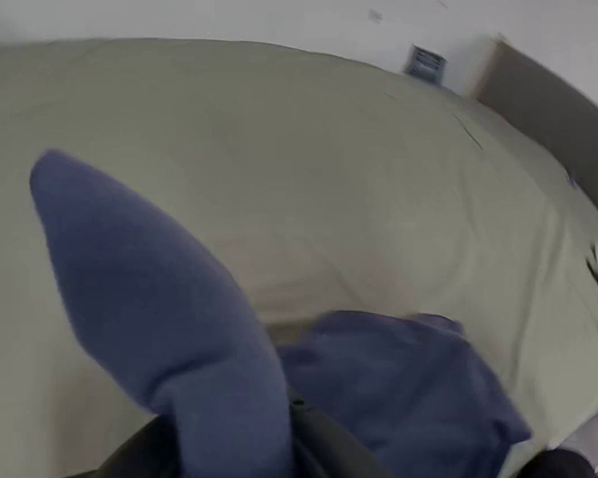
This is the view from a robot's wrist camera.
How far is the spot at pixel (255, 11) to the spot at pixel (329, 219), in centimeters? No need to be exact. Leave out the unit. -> 90
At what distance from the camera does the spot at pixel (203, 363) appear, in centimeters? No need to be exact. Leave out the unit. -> 8
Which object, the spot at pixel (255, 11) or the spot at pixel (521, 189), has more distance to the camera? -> spot at pixel (255, 11)
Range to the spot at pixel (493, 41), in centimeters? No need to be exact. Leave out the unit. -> 110
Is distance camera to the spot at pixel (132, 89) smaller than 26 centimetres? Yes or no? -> no
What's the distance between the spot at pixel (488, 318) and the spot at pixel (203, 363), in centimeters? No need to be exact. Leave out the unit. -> 38
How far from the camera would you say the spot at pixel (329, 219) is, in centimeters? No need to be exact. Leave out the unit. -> 38
